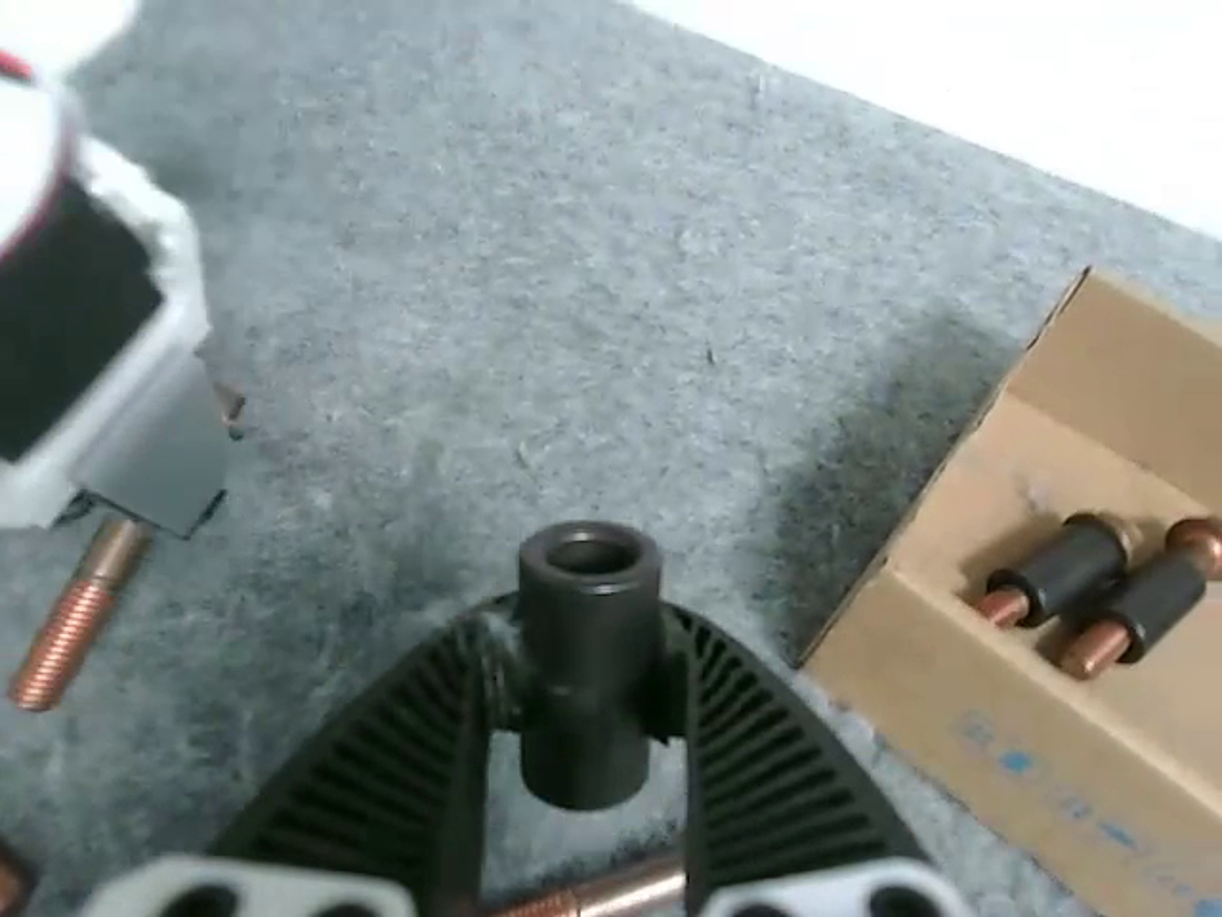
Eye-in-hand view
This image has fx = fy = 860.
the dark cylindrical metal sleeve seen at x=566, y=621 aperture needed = 0.015 metres
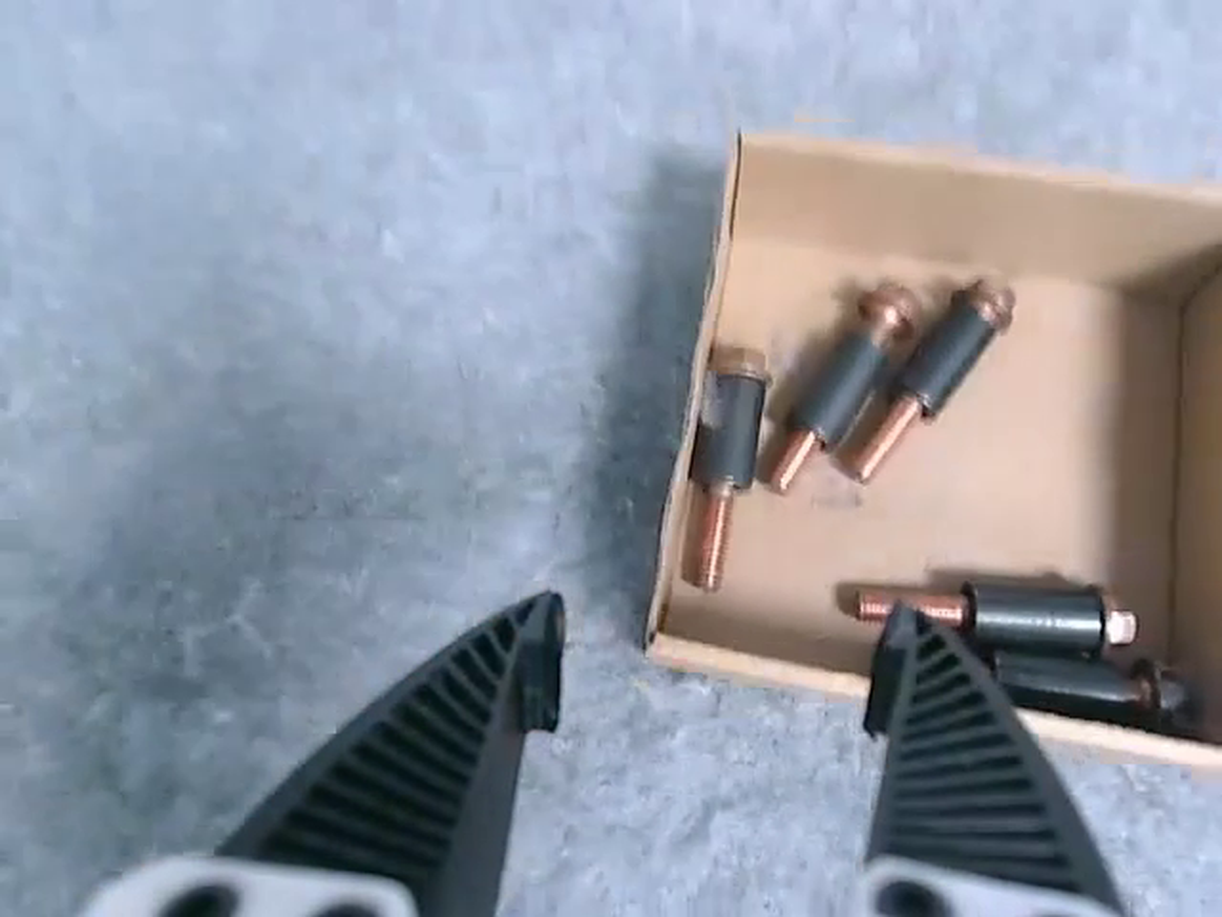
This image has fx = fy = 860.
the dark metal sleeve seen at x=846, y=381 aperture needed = 0.017 metres
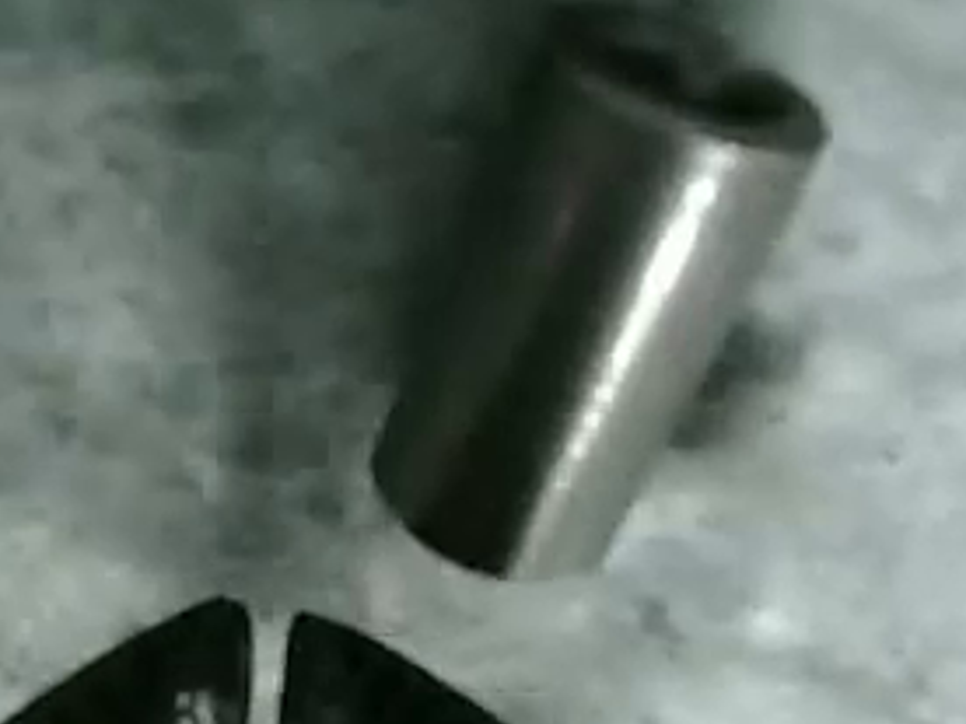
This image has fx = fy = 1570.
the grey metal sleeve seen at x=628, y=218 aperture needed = 0.018 metres
